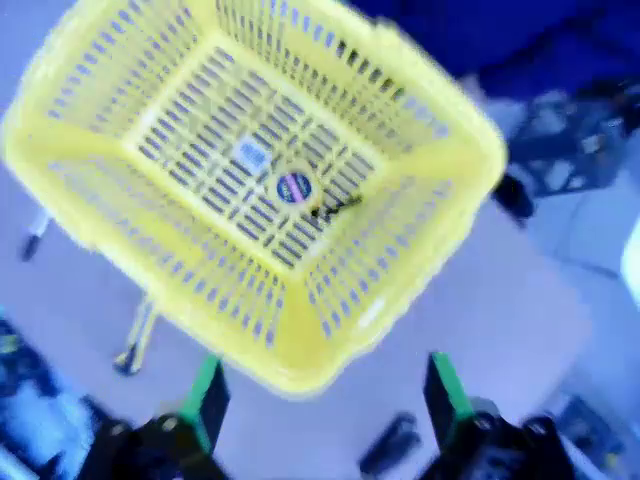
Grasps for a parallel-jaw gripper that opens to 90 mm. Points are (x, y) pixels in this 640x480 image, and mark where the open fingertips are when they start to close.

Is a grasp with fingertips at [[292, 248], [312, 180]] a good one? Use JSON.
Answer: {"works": false, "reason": "finger_hits_object"}

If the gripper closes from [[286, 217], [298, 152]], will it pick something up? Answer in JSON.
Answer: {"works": true}

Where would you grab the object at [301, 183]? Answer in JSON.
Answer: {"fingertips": [[266, 207], [320, 169]]}

